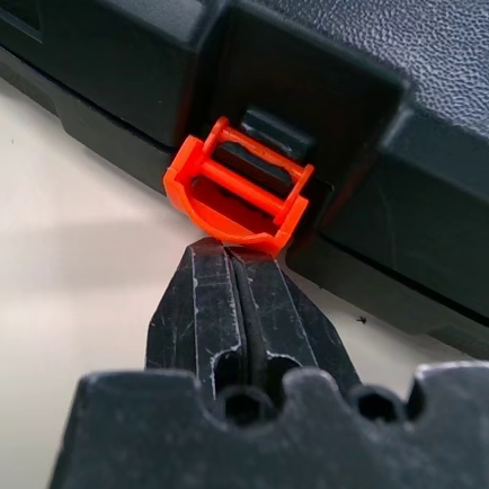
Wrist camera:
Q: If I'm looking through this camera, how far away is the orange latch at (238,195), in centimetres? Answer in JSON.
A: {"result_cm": 9.5}
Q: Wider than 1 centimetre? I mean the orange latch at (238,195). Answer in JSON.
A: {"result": true}
